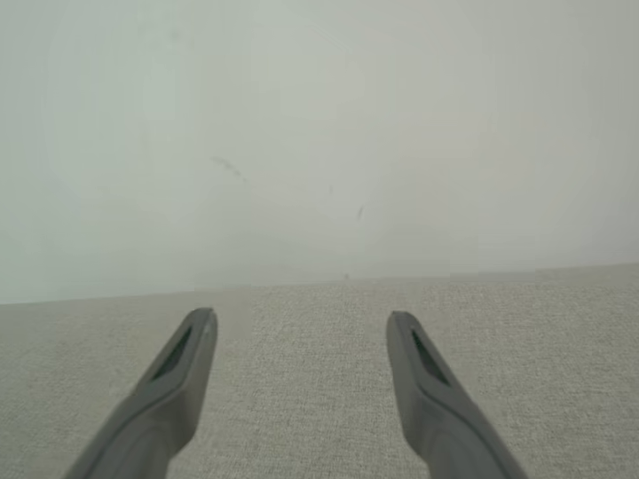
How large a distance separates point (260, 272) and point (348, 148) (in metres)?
0.213

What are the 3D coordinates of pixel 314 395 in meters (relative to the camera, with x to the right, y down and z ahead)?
(-0.003, 0.088, 0.238)

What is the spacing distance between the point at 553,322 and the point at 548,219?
0.286 metres

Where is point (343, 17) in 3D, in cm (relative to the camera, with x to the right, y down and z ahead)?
(2.5, -23.4, 49.0)

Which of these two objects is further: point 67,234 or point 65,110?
point 67,234

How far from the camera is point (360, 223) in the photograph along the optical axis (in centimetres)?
56.7

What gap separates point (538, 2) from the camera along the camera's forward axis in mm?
454

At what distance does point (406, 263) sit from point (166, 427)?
1.708ft

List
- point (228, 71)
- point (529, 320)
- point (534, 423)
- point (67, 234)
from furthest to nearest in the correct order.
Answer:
point (67, 234) > point (228, 71) > point (529, 320) > point (534, 423)

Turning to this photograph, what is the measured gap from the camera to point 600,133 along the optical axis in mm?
482

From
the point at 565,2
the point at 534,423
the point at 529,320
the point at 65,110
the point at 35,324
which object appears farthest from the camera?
the point at 65,110

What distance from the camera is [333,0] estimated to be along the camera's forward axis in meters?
0.487

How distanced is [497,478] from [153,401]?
6.0 centimetres

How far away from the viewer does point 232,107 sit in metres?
0.545

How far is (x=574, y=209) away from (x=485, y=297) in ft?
0.883

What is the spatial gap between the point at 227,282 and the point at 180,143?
0.662 feet

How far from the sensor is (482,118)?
1.638ft

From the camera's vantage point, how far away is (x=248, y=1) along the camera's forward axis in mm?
502

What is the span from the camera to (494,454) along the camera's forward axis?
0.069 meters

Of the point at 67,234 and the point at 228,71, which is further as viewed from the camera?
the point at 67,234

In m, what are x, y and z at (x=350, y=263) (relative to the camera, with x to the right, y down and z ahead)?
(0.040, 0.032, 0.592)

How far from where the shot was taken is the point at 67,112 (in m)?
0.588
